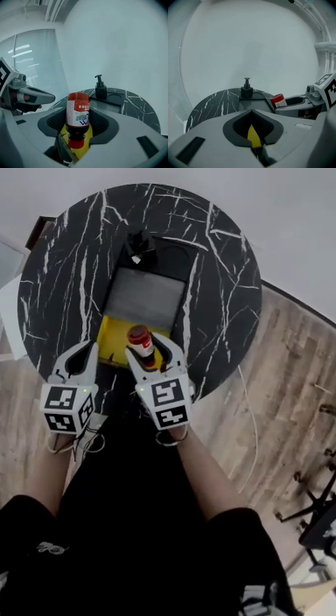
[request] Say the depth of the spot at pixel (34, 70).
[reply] I'd say 73.1 cm.
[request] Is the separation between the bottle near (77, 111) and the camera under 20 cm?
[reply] yes
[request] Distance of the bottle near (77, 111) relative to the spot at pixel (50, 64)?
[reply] 126.8 cm
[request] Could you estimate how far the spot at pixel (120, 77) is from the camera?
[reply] It's roughly 51.0 cm from the lens.
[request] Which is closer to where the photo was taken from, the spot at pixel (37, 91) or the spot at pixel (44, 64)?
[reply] The spot at pixel (37, 91), it seems.
